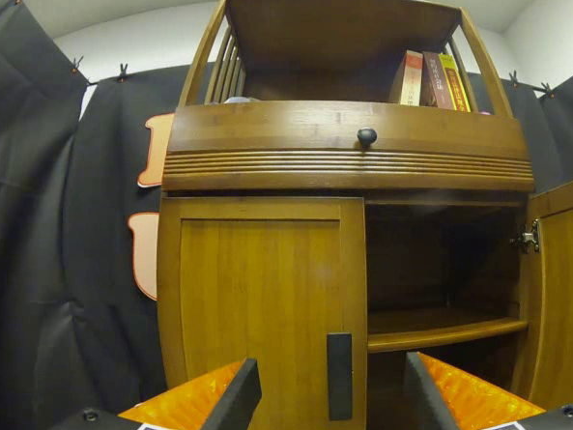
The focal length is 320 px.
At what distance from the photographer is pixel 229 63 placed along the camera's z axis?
736 millimetres

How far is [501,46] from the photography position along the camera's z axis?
60.15 inches

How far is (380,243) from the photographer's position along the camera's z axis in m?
0.700

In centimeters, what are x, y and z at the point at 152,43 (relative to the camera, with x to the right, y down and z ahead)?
(-91.0, -124.2, 156.9)

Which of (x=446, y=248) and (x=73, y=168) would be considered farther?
(x=73, y=168)

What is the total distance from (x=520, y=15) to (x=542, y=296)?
2515 mm

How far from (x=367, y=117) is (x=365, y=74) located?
0.580 metres

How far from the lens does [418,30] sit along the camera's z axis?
64.6 cm

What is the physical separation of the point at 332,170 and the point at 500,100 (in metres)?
0.388

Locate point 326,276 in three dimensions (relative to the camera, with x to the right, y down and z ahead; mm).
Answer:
(50, 90, 385)

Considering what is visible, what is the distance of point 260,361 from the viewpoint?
1.197ft

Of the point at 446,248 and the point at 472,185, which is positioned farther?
the point at 446,248

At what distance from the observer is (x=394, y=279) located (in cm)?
69.1

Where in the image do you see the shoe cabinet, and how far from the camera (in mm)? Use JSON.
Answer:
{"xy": [347, 158], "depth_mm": 409}

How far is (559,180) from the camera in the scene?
3.027 ft

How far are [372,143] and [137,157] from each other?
91.2 centimetres

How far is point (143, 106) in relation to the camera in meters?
1.085

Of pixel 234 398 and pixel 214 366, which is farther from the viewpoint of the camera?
pixel 214 366
